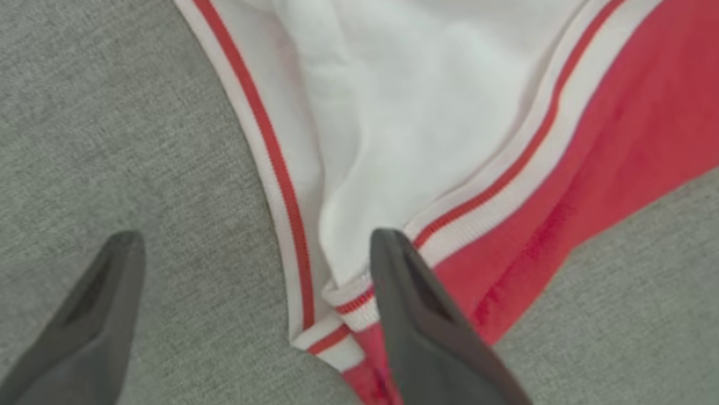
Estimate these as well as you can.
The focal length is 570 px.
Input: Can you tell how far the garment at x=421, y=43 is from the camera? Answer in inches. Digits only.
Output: 5.8
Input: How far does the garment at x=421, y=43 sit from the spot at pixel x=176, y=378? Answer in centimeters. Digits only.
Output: 11.5
